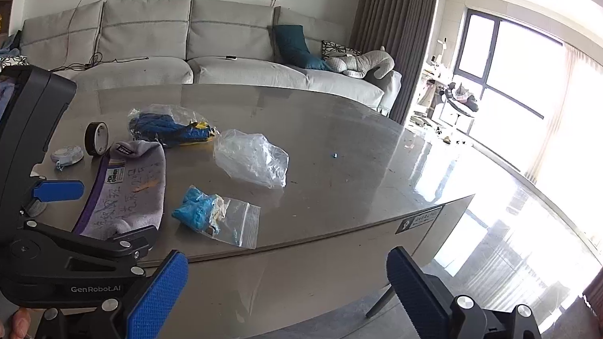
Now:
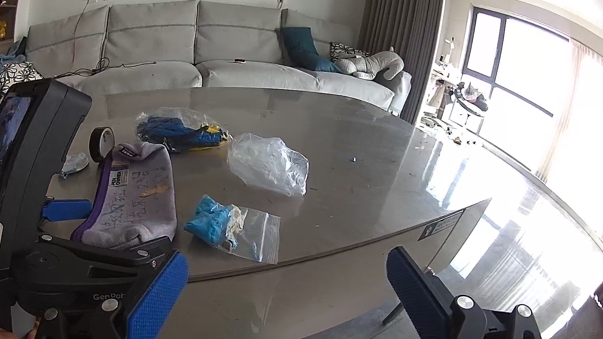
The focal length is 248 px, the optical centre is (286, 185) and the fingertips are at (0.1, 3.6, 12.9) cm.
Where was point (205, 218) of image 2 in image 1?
[191, 206]
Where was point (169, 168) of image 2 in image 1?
[162, 164]
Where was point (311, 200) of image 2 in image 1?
[292, 193]
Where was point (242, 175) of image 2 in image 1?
[227, 169]
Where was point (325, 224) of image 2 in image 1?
[304, 214]
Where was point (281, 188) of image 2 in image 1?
[262, 180]
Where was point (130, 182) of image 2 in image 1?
[126, 179]
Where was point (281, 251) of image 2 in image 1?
[260, 237]
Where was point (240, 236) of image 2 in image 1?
[222, 223]
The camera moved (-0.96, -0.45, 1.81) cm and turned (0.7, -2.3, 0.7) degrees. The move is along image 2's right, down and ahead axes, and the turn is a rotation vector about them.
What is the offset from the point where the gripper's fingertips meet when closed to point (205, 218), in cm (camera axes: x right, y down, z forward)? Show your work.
Same point in image 1: (191, 206)
Lens distortion: small
With the camera's turn undone = (191, 206) rotated by (-0.7, 2.3, -0.7) degrees = (202, 210)
Parallax in y = 210 − 218 = -8 px, too small to triangulate
Depth by eye ≈ 19.5 cm
Right of the camera ≈ -6.7 cm
Down from the camera ≈ 2.7 cm
From the fingertips = (right, down, depth) − fingertips = (-6.7, 2.7, 19.5) − (0.1, 3.6, 12.9) = (-6.8, -0.9, 6.6) cm
Between the fingers? no
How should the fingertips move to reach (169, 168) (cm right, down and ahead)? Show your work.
Same point in image 1: (162, 164)
Lens distortion: small
With the camera's turn undone = (162, 164) rotated by (-0.7, 2.3, -0.7) degrees = (174, 169)
Parallax in x = 174 − 169 = 5 px, too small to triangulate
Depth by eye ≈ 24.8 cm
Right of the camera ≈ -12.8 cm
Down from the camera ≈ -1.8 cm
From the fingertips = (right, down, depth) − fingertips = (-12.8, -1.8, 24.8) − (0.1, 3.6, 12.9) = (-12.9, -5.4, 11.9) cm
Between the fingers? no
